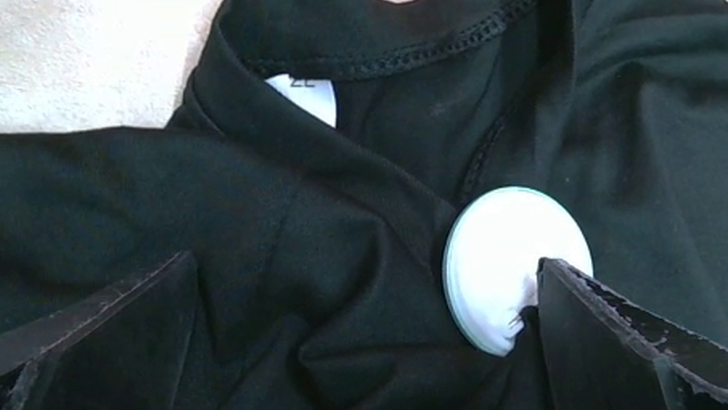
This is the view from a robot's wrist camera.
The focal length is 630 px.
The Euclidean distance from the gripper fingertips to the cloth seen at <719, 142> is 113 millimeters.
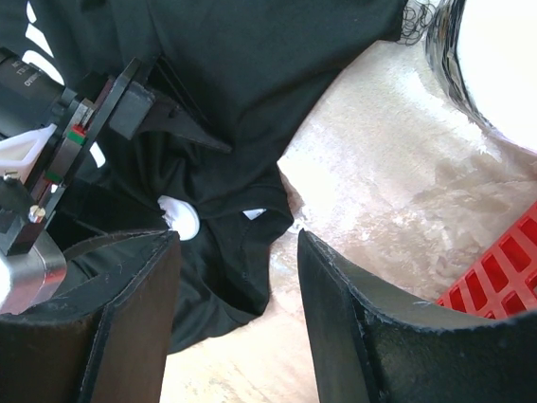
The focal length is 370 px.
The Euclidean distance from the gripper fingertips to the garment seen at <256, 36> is 136 millimeters.
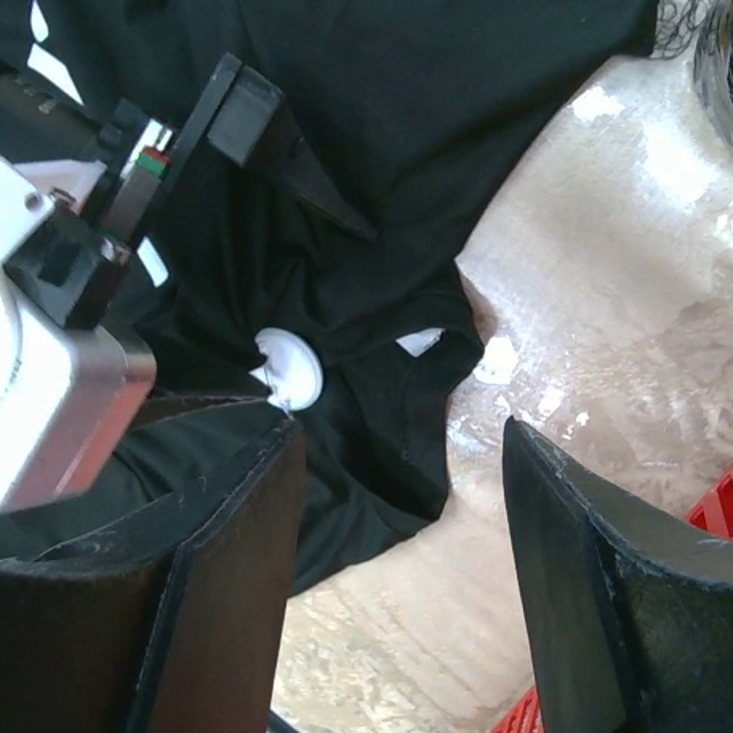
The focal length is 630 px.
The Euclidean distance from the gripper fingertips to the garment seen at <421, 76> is 153 millimeters.
